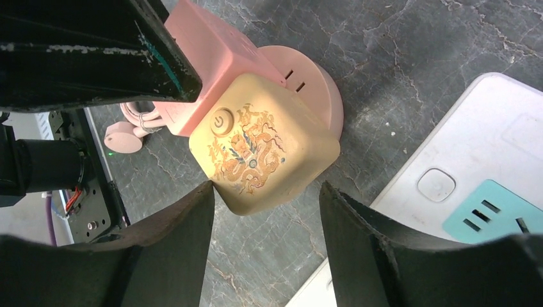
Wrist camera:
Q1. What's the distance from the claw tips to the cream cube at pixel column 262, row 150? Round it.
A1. 3 centimetres

